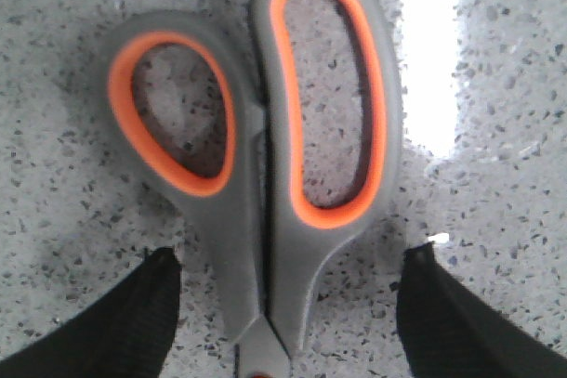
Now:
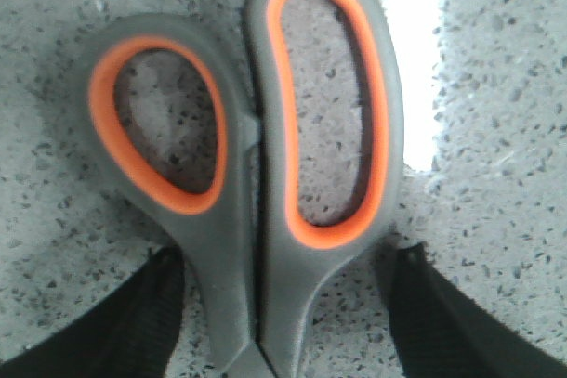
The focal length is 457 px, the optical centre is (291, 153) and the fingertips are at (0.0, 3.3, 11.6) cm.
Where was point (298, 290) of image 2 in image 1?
[304, 268]
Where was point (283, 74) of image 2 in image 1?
[286, 65]
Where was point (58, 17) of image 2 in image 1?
[79, 14]
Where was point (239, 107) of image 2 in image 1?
[246, 96]
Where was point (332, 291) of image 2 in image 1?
[336, 269]
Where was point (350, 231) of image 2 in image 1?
[352, 213]
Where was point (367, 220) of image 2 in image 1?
[368, 203]
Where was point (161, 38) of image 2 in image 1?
[172, 32]
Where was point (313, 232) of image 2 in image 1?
[317, 214]
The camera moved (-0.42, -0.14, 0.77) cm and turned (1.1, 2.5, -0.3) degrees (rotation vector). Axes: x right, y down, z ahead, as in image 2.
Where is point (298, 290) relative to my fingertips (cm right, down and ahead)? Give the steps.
In image 1: (304, 268)
Lens distortion: small
With the camera's turn undone = (304, 268) rotated by (-1.1, -2.5, 0.3) degrees = (283, 277)
Disparity in x = 283 − 298 = -15 px
Pixels from centre = 283 − 291 = -8 px
Depth = (focal length × move right − pixels from centre × move ahead) ÷ disparity = (457 × (-0.42) − (-8) × 0.77) ÷ (-15) = (-191.94 − (-6.16)) ÷ (-15) = -185.78 ÷ (-15) = 12.4 cm
Right of the camera = (x − centre x) × depth ÷ focal length = (298 − 291) × 12.4 ÷ 457 = 0.2 cm
Down from the camera = (y − centre y) × depth ÷ focal length = (290 − 153) × 12.4 ÷ 457 = 3.7 cm
Offset = (right, down, depth) − fingertips = (0.2, 3.7, 12.4) − (0.0, 3.3, 11.6) = (0.2, 0.4, 0.8) cm
Between the fingers? maybe
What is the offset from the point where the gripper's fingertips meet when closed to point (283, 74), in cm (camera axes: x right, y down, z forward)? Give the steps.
In image 1: (286, 65)
Lens distortion: small
With the camera's turn undone = (286, 65) rotated by (-1.1, -2.5, 0.3) degrees = (267, 74)
Disparity in x = 267 − 283 = -16 px
Pixels from centre = 267 − 291 = -24 px
Depth = (focal length × move right − pixels from centre × move ahead) ÷ disparity = (457 × (-0.42) − (-24) × 0.77) ÷ (-16) = (-191.94 − (-18.48)) ÷ (-16) = -173.46 ÷ (-16) = 10.8 cm
Right of the camera = (x − centre x) × depth ÷ focal length = (283 − 291) × 10.8 ÷ 457 = -0.2 cm
Down from the camera = (y − centre y) × depth ÷ focal length = (74 − 153) × 10.8 ÷ 457 = -1.9 cm
Offset = (right, down, depth) − fingertips = (-0.2, -1.9, 10.8) − (0.0, 3.3, 11.6) = (-0.2, -5.2, -0.8) cm
Between the fingers? no
